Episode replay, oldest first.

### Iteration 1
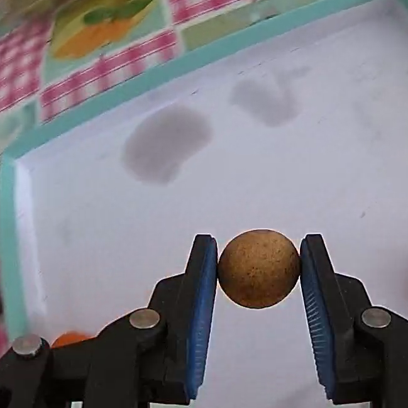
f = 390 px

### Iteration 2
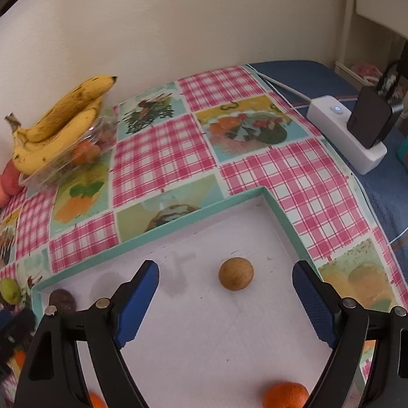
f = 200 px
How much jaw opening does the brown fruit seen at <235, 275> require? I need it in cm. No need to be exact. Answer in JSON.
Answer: {"estimate_cm": 3}
